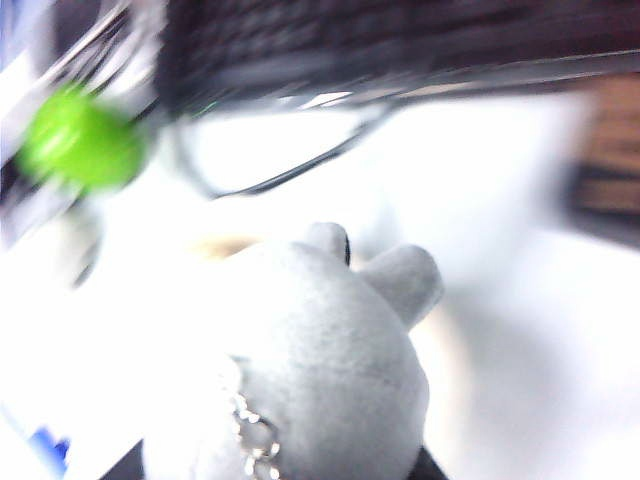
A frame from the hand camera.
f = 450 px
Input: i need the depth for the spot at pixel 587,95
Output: 23.6 centimetres
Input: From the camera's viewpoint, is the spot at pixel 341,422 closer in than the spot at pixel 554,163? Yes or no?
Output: yes
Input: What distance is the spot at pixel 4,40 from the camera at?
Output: 47.2 centimetres
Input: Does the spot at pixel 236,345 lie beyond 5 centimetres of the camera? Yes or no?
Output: yes
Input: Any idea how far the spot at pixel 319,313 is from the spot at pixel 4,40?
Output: 56.3 centimetres
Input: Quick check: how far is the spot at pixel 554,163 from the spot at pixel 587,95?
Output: 3.9 centimetres
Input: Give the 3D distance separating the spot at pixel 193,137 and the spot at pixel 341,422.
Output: 33.2 centimetres
